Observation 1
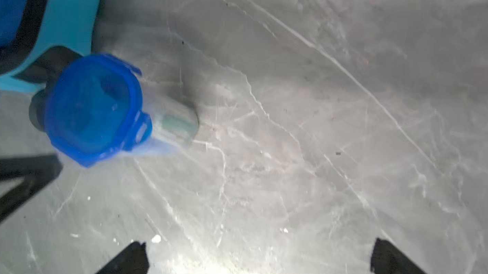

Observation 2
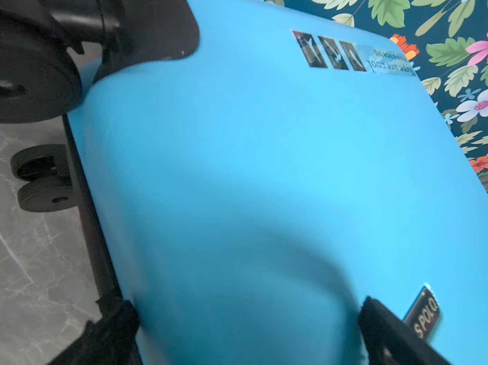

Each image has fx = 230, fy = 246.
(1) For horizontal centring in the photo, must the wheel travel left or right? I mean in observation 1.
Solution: right
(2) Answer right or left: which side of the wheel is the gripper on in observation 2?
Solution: right
